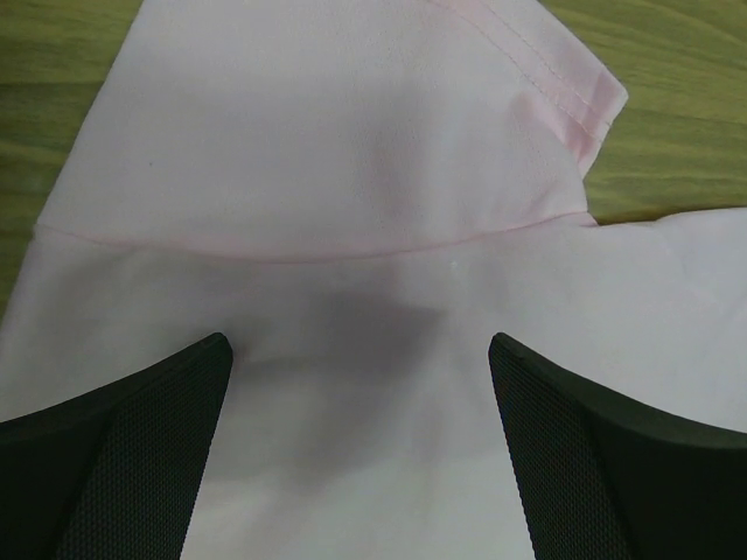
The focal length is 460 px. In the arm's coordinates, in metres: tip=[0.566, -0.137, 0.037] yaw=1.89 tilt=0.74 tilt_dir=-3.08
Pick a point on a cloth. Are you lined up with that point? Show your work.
Cloth: pixel (333, 183)
Spot straight below the gripper: (349, 331)
Offset right in the picture ≈ -0.006 m
Offset up in the picture ≈ 0.052 m
Picture right, in the arm's axes = (cos(yaw), sin(yaw)) = (cos(1.89), sin(1.89)) = (-0.314, 0.949)
Picture up, in the arm's axes = (-sin(yaw), cos(yaw)) = (-0.949, -0.314)
Move = offset right * picture right + offset up * picture up = -0.006 * (-0.314, 0.949) + 0.052 * (-0.949, -0.314) = (-0.047, -0.022) m
New position = tip + move = (0.566, -0.137) + (-0.047, -0.022) = (0.519, -0.159) m
Distance to move = sqrt((-0.047)^2 + (-0.022)^2) = 0.052 m
Lined up (within 0.02 m)? 0.052 >= 0.02, so no
